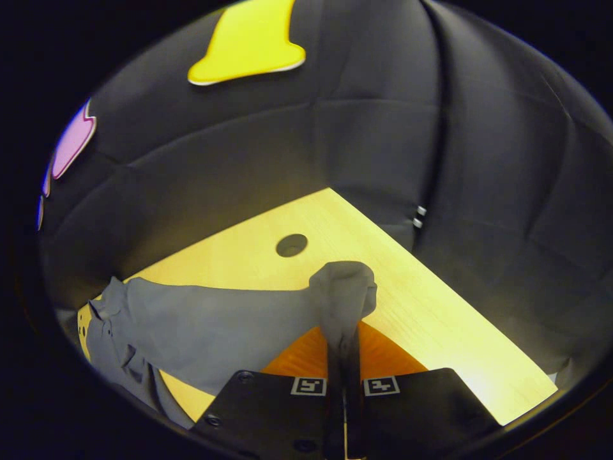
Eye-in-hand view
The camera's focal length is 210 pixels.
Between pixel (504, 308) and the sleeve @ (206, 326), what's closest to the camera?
the sleeve @ (206, 326)
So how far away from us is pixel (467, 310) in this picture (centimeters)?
~15.7cm
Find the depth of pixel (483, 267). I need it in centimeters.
~38.9cm
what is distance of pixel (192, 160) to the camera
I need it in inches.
~11.1in
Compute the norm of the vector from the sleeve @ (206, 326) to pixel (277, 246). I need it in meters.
~0.178m
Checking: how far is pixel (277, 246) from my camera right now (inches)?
~12.9in
